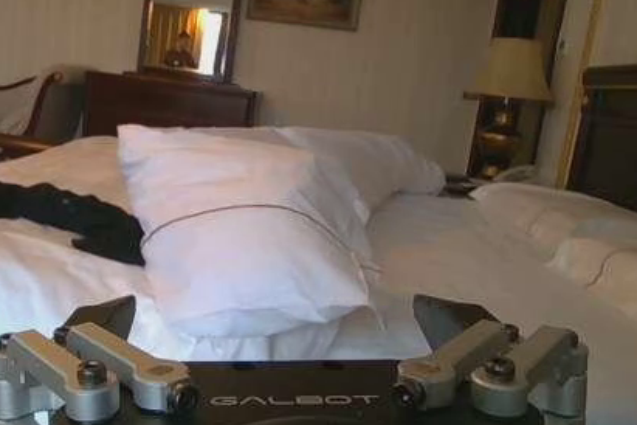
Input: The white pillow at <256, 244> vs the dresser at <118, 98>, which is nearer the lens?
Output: the white pillow
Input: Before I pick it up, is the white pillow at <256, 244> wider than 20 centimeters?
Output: yes
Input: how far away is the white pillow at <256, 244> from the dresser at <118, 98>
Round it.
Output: 330 centimeters
